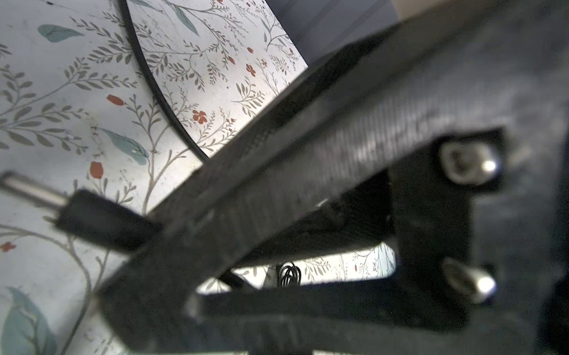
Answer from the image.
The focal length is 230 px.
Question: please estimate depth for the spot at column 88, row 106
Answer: 137 millimeters

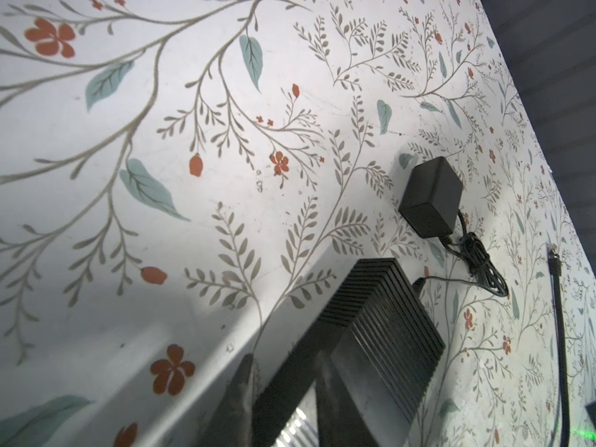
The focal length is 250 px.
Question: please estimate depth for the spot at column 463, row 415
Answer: 205 millimeters

